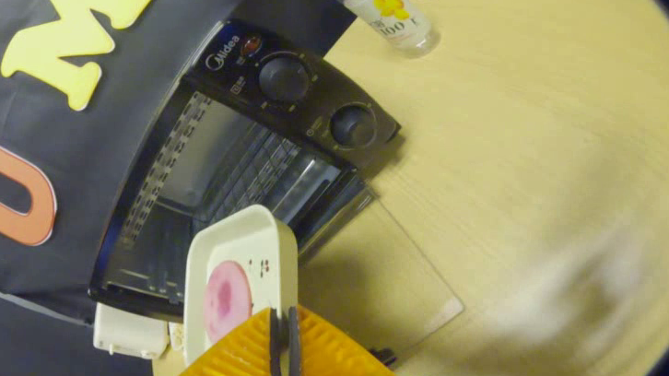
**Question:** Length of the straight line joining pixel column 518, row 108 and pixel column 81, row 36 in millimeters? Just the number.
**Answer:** 728

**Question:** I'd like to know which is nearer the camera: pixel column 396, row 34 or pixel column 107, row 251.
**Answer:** pixel column 107, row 251

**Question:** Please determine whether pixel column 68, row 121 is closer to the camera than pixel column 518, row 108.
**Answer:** no

